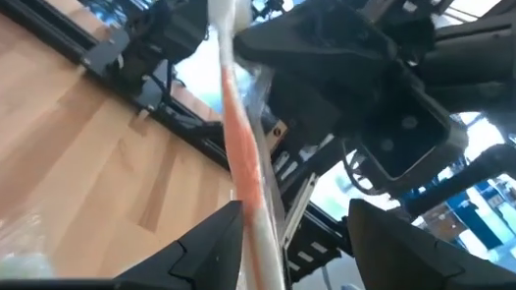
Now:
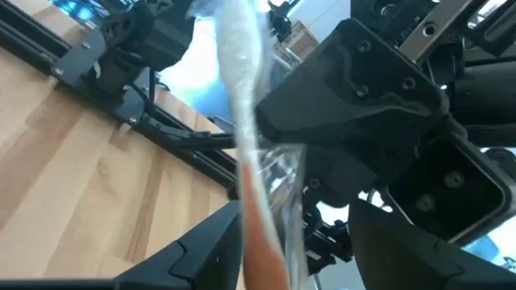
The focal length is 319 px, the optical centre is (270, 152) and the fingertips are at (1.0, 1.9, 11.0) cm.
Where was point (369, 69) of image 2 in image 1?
[334, 25]
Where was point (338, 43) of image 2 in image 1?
[312, 7]
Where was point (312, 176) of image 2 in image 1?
[290, 116]
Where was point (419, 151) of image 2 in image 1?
[379, 97]
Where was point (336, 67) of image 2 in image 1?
[308, 23]
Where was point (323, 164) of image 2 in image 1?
[296, 100]
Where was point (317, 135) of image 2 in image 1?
[287, 64]
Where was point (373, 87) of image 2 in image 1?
[337, 39]
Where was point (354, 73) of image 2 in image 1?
[324, 29]
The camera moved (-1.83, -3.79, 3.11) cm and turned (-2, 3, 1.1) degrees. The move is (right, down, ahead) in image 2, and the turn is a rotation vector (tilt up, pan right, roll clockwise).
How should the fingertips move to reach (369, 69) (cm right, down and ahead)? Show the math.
In image 1: (334, 25)
Lens distortion: small
With the camera's turn undone = (334, 25) rotated by (2, -3, -1.1) degrees = (315, 12)
Disparity in y = 12 - 69 = -57 px
Pixels from centre = 12 - 152 = -140 px
Depth = (focal length * move down - pixels from centre * move ahead) / disparity = (319 * (-3.79) - (-140) * 3.11) / (-57) = (-1209.01 - (-435.4)) / (-57) = -773.61 / (-57) = 13.6 cm
Right of the camera = (x - centre x) * depth / focal length = (369 - 270) * 13.6 / 319 = 4.2 cm
Down from the camera = (y - centre y) * depth / focal length = (69 - 152) * 13.6 / 319 = -3.5 cm
Offset = (right, down, depth) - fingertips = (4.2, -3.5, 13.6) - (1.0, 1.9, 11.0) = (3.2, -5.4, 2.6) cm
Would closing now pinch that exact spot? no
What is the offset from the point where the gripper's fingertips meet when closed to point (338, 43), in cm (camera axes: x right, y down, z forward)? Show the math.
In image 1: (312, 7)
Lens distortion: small
With the camera's turn undone = (312, 7) rotated by (2, -3, -1.1) degrees = (293, -6)
Disparity in y = -6 - 43 = -49 px
Pixels from centre = -6 - 152 = -158 px
Depth = (focal length * move down - pixels from centre * move ahead) / disparity = (319 * (-3.79) - (-158) * 3.11) / (-49) = (-1209.01 - (-491.38)) / (-49) = -717.63 / (-49) = 14.6 cm
Right of the camera = (x - centre x) * depth / focal length = (338 - 270) * 14.6 / 319 = 3.1 cm
Down from the camera = (y - centre y) * depth / focal length = (43 - 152) * 14.6 / 319 = -5.0 cm
Offset = (right, down, depth) - fingertips = (3.1, -5.0, 14.6) - (1.0, 1.9, 11.0) = (2.1, -6.9, 3.6) cm
Would closing now pinch that exact spot? no
